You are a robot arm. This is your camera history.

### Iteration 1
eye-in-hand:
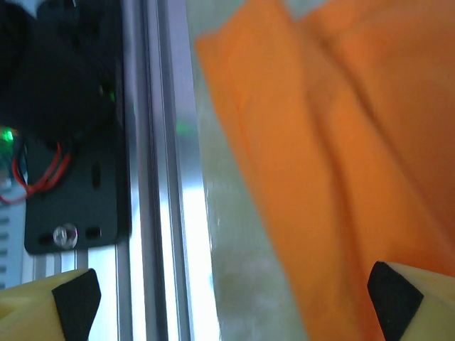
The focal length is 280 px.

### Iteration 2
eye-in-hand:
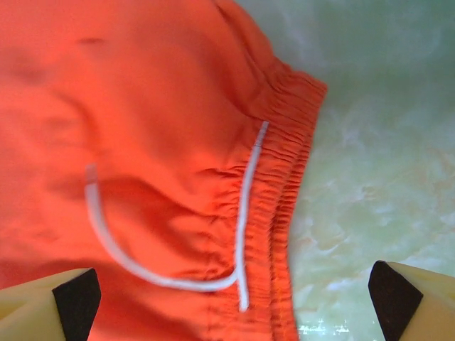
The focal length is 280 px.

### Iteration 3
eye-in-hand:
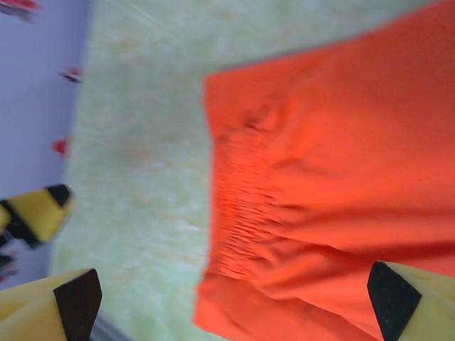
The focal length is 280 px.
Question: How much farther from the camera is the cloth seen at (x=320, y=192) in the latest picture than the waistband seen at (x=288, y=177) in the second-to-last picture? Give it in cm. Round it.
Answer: 6cm

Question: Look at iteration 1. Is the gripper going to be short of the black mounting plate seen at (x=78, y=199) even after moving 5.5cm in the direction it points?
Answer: Yes

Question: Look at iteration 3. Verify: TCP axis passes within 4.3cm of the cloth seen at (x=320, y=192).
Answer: No

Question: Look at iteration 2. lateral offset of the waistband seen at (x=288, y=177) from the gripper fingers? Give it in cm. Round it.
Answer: 4cm to the right

